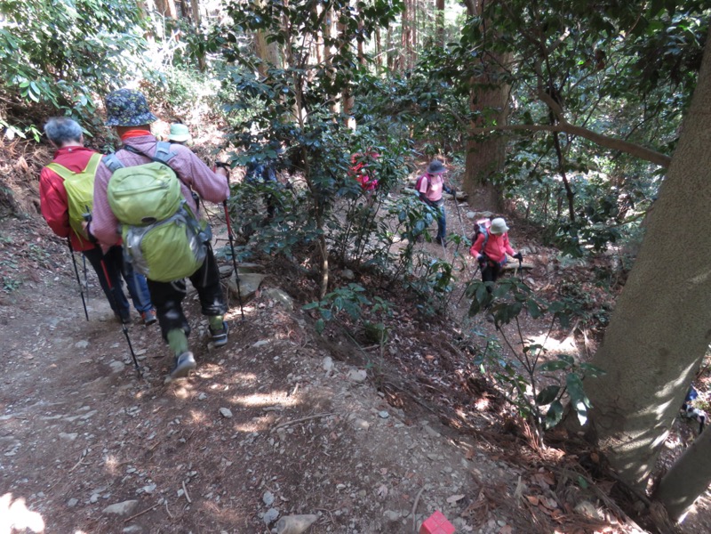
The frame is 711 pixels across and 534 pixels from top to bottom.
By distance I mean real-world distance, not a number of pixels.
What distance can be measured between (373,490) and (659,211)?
2.54m

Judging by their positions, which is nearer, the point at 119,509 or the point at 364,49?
the point at 119,509

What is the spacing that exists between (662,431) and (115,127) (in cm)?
462

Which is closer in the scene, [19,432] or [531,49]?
[19,432]

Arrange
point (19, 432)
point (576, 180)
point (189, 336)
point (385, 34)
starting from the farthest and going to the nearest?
point (385, 34) > point (576, 180) > point (189, 336) > point (19, 432)

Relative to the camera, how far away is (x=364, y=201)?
5.33m

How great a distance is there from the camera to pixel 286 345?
3.47 meters

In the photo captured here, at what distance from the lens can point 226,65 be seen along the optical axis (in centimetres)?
365

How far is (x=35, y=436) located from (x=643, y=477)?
4.61 metres

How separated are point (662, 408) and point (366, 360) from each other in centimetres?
245

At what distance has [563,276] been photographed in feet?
26.5

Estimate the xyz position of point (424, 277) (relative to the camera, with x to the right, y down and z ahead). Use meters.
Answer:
(1.08, 0.16, 5.94)

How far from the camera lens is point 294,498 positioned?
7.62ft

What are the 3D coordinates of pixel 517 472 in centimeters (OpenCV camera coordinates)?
(113, 143, 264)

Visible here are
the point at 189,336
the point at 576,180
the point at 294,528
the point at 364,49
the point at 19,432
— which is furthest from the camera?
the point at 364,49

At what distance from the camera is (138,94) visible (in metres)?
2.73

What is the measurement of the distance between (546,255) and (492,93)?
159 inches

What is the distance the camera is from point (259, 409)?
9.50 feet

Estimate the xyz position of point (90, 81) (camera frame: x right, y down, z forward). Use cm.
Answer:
(-503, -352, 720)

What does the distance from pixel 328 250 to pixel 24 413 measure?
144 inches

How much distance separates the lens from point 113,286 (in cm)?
396

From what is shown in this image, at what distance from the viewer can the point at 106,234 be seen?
2658 millimetres

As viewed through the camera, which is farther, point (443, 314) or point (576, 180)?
point (576, 180)
